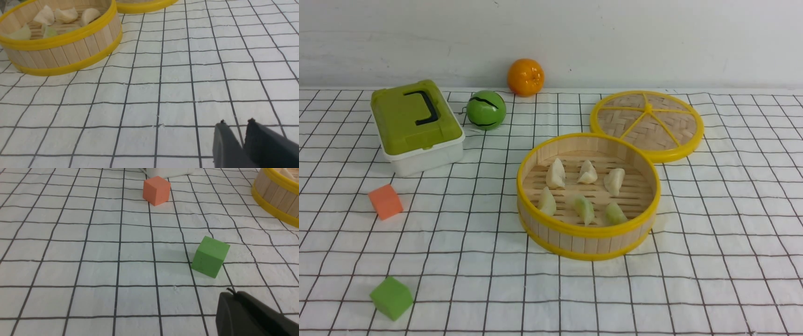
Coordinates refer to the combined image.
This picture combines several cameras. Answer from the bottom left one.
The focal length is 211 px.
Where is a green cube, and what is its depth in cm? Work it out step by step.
Pixel: (210, 256)
Opposite edges: (202, 273), (217, 240)
Size in pixels = √((217 - 202)² + (273 - 240)²) = 36 px
Real size ≈ 4.8 cm
Depth = focal length · real size / size in pixels = 211 · 4.8 / 36 = 28.1 cm
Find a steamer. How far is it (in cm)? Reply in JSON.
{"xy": [275, 198], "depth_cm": 39.4}
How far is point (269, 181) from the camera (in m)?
0.40
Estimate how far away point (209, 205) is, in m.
0.41
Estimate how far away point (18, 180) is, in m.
0.41
